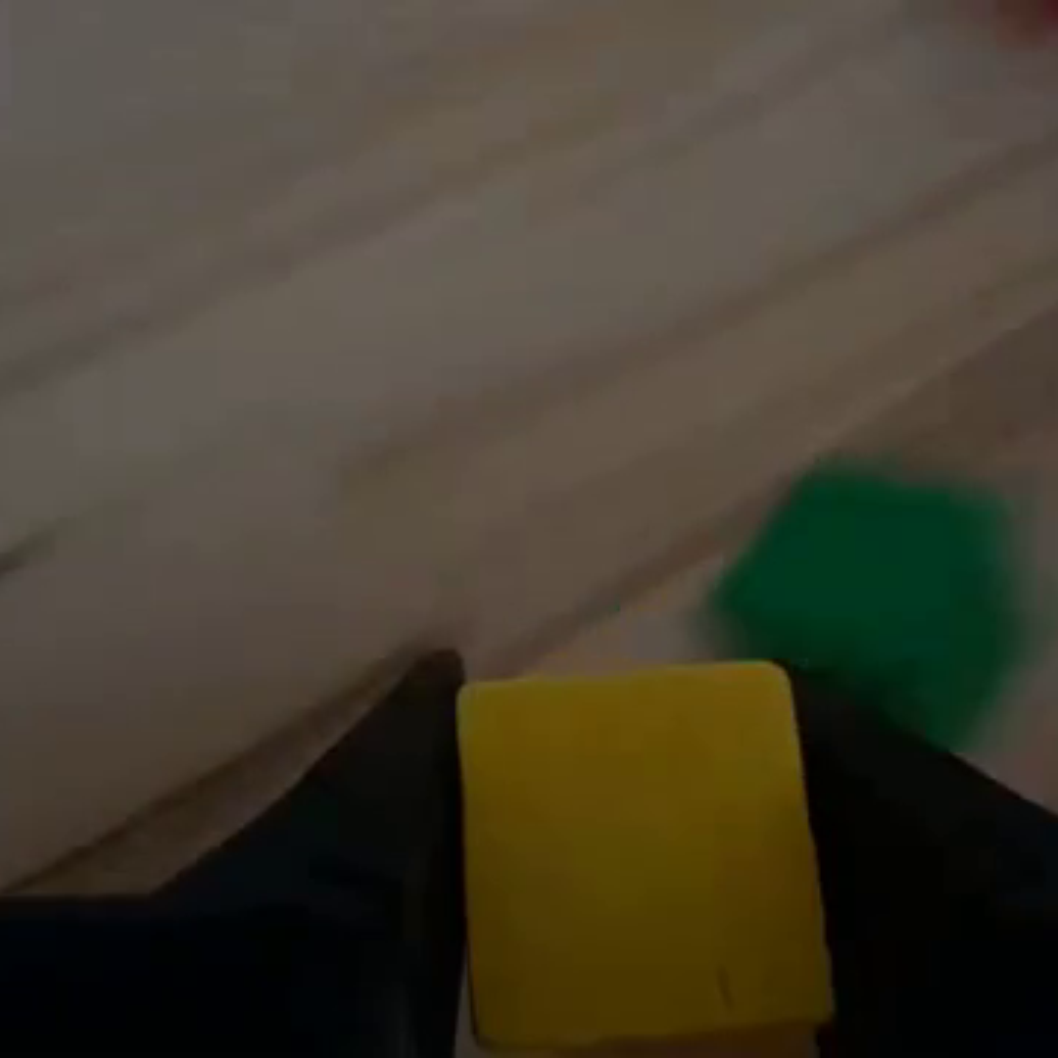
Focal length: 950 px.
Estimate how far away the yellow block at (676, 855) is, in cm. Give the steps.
True size ≈ 3.0 cm
Opposite edges: (465, 869), (814, 846)
Apparent size = √((814 − 465)² + (869 − 846)²) = 350 px
Distance from the camera = focal length × true size / apparent size = 950 × 3.0 / 350 = 8.1 cm
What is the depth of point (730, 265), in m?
0.158
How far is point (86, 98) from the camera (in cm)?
15.8
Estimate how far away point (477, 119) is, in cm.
16.4
